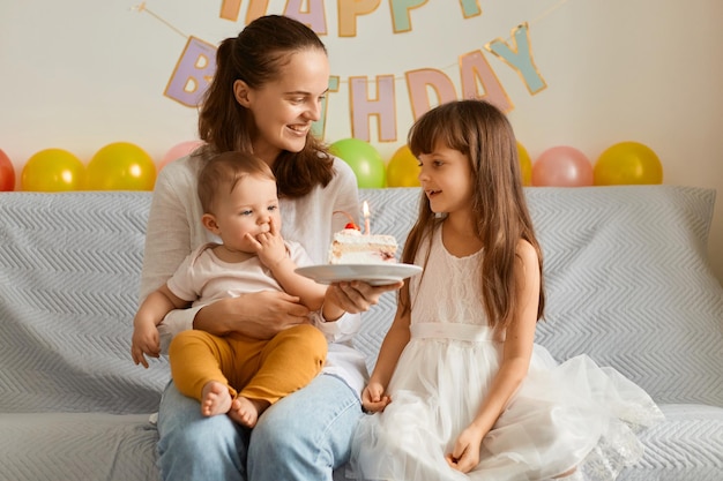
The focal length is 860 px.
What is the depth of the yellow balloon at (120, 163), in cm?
268.6
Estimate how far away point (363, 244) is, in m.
1.52
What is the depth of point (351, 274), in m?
1.41
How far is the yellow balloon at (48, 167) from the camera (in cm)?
272.5
